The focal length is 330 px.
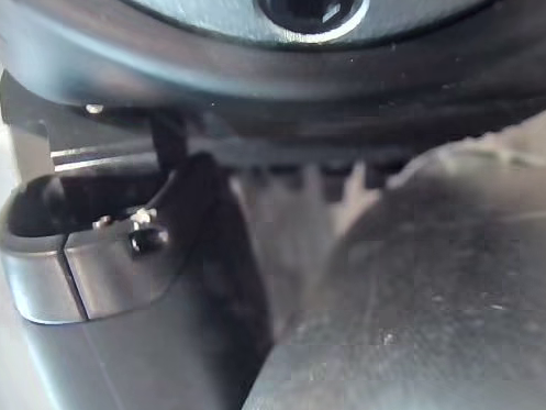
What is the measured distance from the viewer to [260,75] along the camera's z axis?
0.141ft

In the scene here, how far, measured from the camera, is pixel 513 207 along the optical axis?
0.073 m

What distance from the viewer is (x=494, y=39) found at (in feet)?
0.134

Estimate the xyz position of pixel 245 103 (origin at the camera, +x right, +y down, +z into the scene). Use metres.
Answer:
(-0.004, -0.014, 0.047)

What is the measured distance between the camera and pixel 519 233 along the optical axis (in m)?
0.066

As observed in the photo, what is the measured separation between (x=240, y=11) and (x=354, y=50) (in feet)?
0.047

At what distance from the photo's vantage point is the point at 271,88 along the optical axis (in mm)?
44

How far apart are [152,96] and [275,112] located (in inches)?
0.65

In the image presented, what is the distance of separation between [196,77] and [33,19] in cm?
1.8

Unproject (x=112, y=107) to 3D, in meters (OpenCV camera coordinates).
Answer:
(-0.022, -0.014, 0.048)

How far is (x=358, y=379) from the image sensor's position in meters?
0.049

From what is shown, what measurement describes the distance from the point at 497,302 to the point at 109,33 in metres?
0.066

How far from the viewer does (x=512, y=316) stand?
4.9 centimetres

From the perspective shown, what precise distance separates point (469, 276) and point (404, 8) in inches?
1.81

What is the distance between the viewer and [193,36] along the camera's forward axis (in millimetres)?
40

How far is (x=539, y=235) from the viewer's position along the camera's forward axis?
0.064 metres

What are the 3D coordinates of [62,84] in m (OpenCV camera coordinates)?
(-0.028, -0.016, 0.046)

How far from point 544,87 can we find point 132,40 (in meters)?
0.054
